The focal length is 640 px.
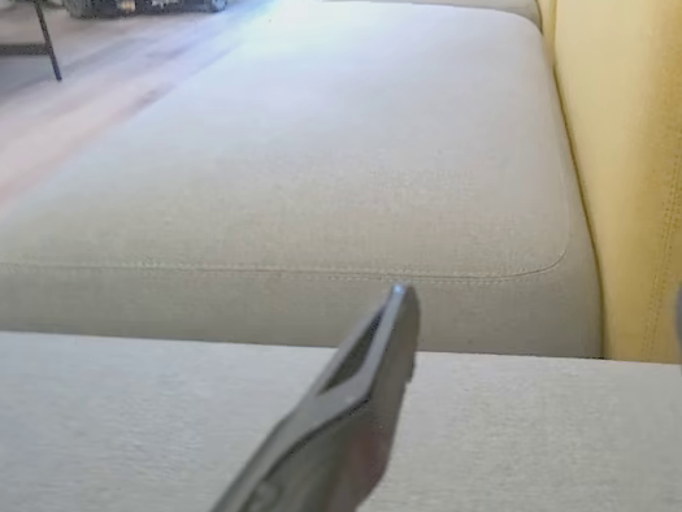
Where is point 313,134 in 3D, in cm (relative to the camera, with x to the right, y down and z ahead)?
(-2.7, -13.2, 73.6)

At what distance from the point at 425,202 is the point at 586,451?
1.103ft

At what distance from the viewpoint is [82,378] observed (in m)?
0.41

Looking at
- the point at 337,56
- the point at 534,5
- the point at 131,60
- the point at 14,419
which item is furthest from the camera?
the point at 131,60

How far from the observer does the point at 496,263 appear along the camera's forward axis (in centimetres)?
54.3

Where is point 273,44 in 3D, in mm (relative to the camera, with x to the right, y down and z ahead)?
(-105, -348, 1127)

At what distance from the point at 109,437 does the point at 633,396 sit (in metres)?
0.27

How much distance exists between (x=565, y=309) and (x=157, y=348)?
316mm

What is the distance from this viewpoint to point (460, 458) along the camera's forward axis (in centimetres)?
30.8

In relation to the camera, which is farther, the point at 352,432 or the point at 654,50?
the point at 654,50

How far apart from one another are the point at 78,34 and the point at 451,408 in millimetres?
2949

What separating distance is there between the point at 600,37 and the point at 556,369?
43.9 cm

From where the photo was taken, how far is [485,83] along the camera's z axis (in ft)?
2.98

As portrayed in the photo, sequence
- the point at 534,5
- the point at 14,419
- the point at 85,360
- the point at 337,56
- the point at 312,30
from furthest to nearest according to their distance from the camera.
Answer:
the point at 534,5 > the point at 312,30 > the point at 337,56 > the point at 85,360 > the point at 14,419

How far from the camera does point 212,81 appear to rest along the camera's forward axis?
37.33 inches

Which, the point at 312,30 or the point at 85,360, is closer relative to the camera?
the point at 85,360

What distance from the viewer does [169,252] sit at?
597 millimetres

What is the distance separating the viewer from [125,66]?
2445 millimetres

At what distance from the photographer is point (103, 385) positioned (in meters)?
0.40

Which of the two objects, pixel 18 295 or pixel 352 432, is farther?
pixel 18 295

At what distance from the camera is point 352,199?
24.02 inches

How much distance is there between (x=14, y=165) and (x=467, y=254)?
1.46m

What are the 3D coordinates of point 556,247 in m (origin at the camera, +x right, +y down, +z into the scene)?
(0.192, -0.008, 0.560)
